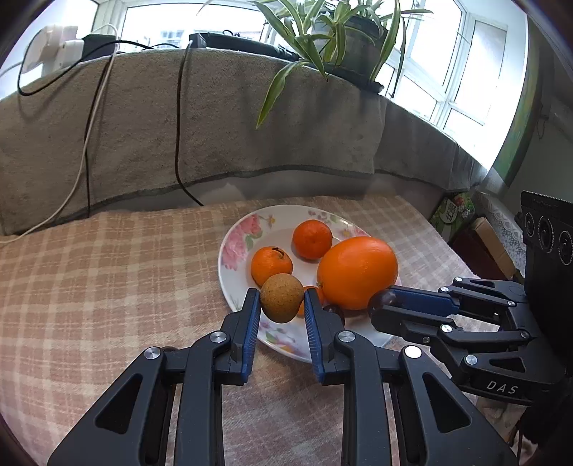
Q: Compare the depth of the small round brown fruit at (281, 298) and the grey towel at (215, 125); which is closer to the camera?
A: small round brown fruit
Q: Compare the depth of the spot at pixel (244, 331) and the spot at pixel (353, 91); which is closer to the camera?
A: spot at pixel (244, 331)
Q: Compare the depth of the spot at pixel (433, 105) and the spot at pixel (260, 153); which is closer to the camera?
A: spot at pixel (260, 153)
